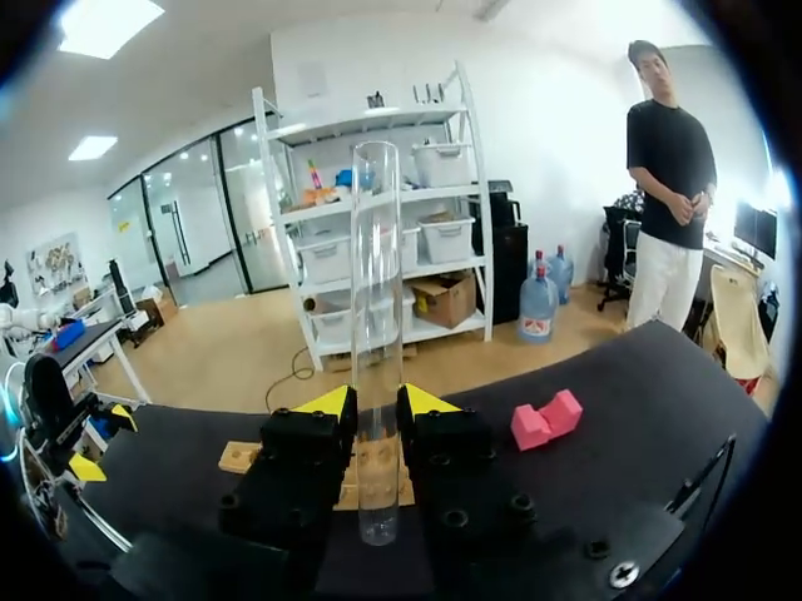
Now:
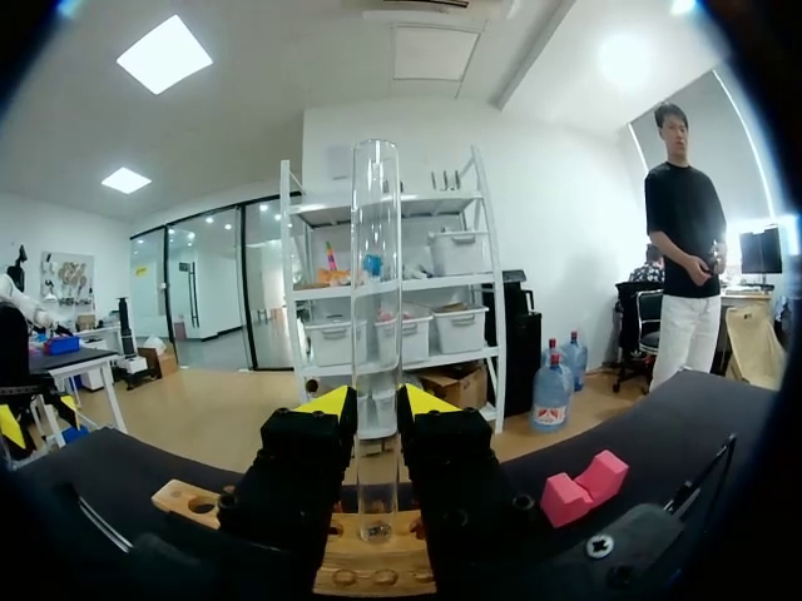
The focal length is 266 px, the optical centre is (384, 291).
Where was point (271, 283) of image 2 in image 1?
[255, 203]
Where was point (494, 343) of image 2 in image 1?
[481, 253]
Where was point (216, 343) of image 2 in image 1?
[209, 274]
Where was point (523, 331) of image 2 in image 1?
[509, 242]
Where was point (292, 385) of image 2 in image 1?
[290, 303]
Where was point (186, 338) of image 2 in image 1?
[179, 277]
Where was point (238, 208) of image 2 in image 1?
[212, 138]
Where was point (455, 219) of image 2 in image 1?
[439, 129]
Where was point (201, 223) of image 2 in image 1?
[176, 161]
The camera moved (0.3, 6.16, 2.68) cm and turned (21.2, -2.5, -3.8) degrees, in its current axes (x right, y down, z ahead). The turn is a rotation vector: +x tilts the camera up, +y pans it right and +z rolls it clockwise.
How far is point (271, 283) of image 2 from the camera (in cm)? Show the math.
Match in image 1: (255, 203)
Lens distortion: too large to triangulate
Depth by eye ~ 321.2 cm
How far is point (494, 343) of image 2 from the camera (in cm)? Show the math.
Match in image 1: (481, 253)
Lens distortion: too large to triangulate
Depth by eye ~ 149.9 cm
